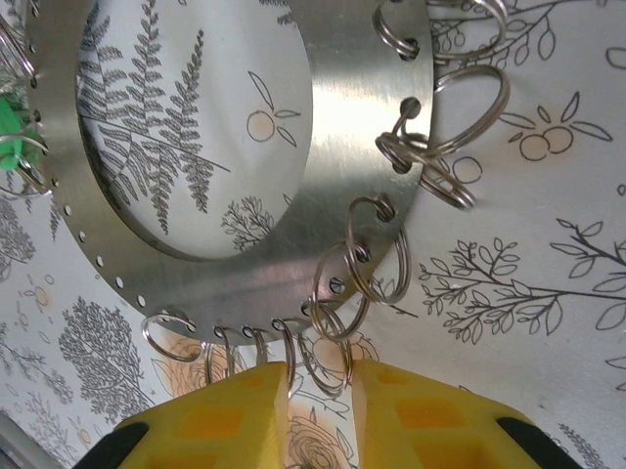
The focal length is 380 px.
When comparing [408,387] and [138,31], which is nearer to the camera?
[408,387]

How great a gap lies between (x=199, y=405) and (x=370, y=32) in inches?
3.25

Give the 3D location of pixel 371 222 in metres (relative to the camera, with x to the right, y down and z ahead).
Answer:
(0.013, -0.003, 0.089)

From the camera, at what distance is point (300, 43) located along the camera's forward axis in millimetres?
89

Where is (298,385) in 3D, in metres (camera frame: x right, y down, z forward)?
(-0.005, 0.045, 0.113)

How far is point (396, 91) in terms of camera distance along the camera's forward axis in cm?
8.1

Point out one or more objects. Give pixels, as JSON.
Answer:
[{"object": "keyring", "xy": [392, 147]}]

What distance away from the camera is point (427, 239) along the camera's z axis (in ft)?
0.282

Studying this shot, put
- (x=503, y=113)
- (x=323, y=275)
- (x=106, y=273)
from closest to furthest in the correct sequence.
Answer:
(x=503, y=113), (x=323, y=275), (x=106, y=273)

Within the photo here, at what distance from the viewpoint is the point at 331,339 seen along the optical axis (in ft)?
0.342

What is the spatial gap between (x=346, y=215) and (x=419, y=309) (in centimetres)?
2.8

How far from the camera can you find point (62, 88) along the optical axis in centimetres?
13.0

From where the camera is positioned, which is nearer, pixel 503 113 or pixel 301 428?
pixel 503 113

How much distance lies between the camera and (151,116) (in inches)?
4.58

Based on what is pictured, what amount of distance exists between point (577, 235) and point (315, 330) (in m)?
0.066

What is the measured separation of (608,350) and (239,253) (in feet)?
0.297

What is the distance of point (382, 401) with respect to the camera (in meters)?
0.070

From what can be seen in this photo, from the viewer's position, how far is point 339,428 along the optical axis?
0.361 feet
